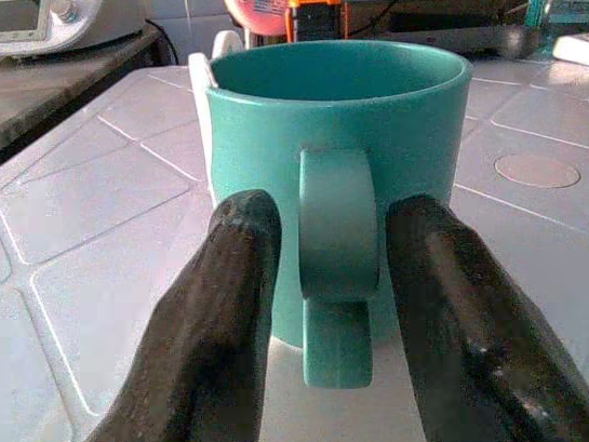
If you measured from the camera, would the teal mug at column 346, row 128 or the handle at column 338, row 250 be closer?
handle
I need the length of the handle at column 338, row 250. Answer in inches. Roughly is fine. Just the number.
2
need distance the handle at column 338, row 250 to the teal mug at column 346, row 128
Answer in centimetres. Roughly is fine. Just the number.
3
